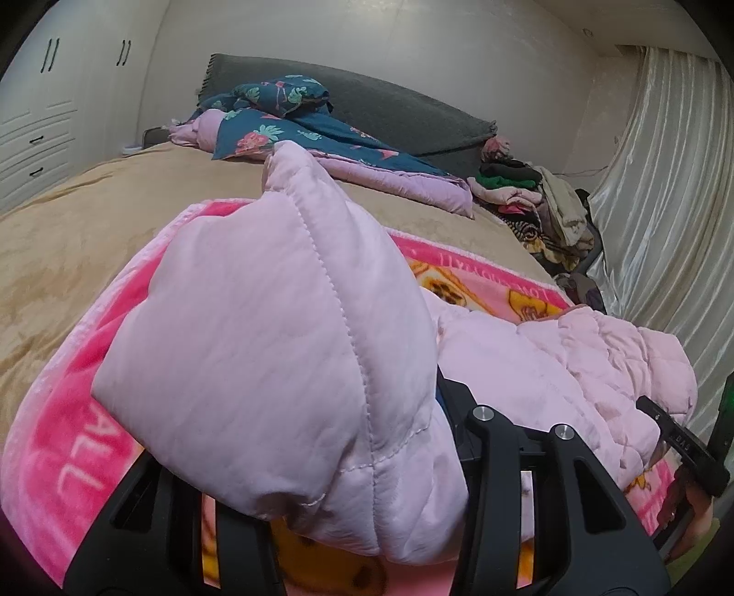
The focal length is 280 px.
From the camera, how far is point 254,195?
716mm

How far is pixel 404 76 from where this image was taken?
5.221ft

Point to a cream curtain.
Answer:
(665, 206)

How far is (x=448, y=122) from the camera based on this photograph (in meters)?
1.673

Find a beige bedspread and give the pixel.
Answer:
(92, 229)

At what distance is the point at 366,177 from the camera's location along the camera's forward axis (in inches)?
42.62

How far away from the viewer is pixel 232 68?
1.295 metres

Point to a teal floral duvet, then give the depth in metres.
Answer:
(285,119), 1.093 metres

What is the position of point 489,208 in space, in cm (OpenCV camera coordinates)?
(80.2, -55.0, 164.7)

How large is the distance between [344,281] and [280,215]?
0.024 meters

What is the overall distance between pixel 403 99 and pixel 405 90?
0.123 m

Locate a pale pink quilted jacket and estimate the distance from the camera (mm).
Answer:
[257, 330], 56 mm

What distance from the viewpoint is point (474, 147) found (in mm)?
1737

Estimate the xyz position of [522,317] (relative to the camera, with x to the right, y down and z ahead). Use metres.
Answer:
(0.346, 0.054, 0.550)

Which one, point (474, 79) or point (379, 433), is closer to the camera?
point (379, 433)

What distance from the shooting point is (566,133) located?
175.7cm

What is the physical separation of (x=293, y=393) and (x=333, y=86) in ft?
6.552

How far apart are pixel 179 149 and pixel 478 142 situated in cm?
189.0

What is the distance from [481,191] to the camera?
1.682 m

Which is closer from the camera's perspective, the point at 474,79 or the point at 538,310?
the point at 538,310

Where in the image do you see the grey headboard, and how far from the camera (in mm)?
(390, 106), 1594 mm

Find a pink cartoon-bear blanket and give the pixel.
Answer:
(60, 436)
